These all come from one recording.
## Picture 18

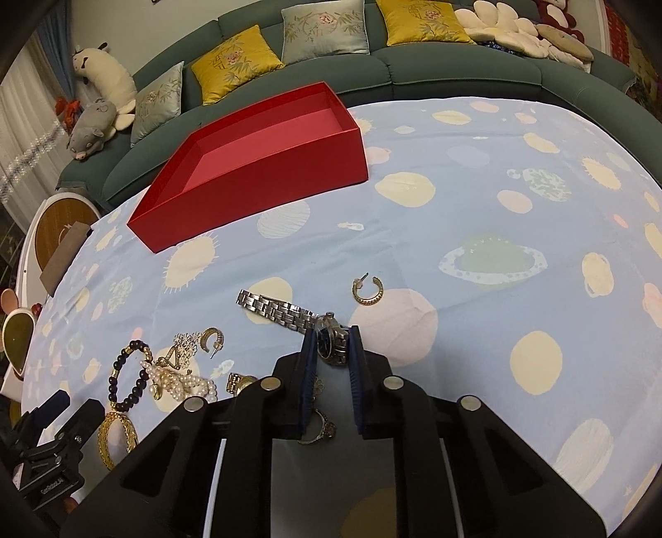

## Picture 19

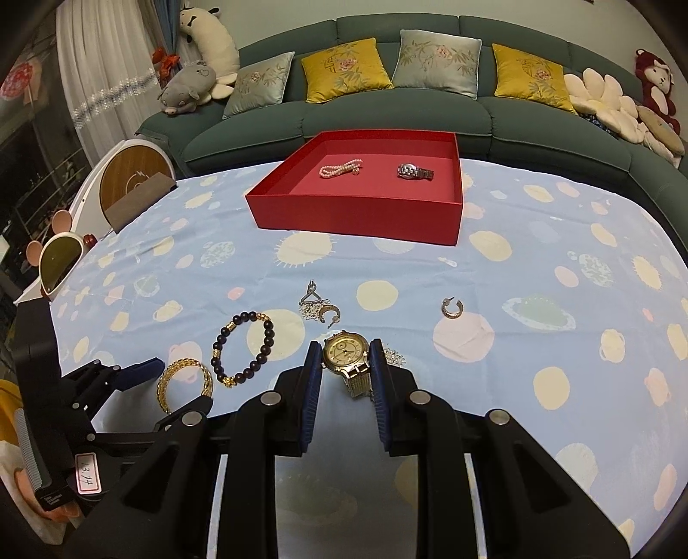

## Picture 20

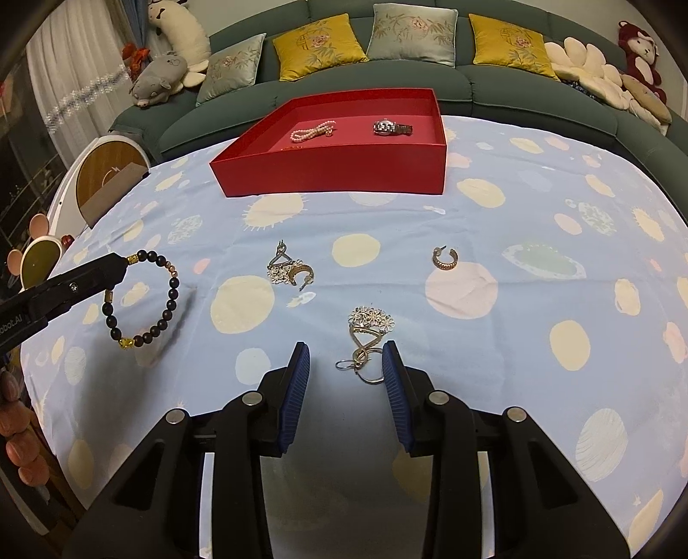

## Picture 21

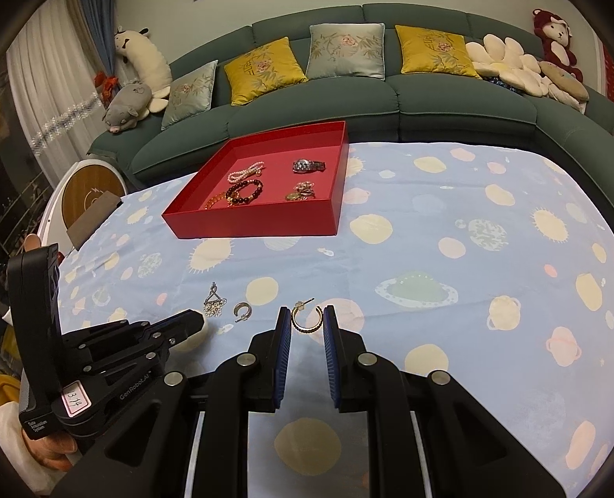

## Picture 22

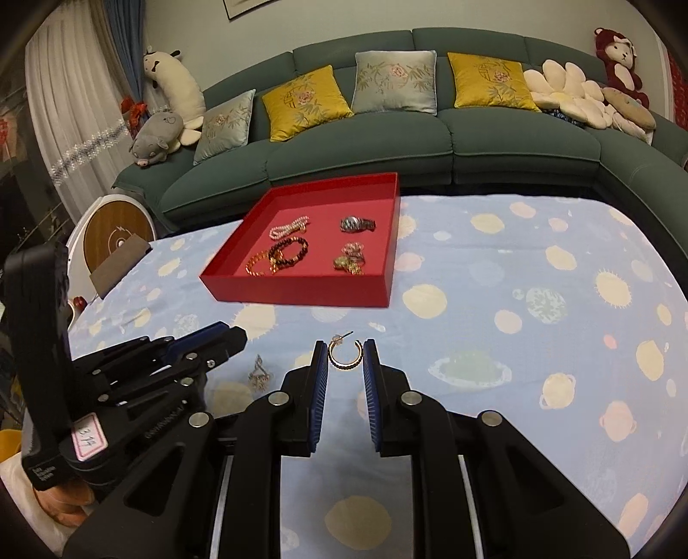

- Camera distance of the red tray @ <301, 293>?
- 28.4 cm
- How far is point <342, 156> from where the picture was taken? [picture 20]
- 21.0 cm
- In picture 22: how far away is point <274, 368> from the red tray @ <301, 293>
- 8.6 cm
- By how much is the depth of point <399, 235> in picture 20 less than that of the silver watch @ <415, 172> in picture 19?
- 15.2 cm
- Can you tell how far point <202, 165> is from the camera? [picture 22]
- 116.9 cm
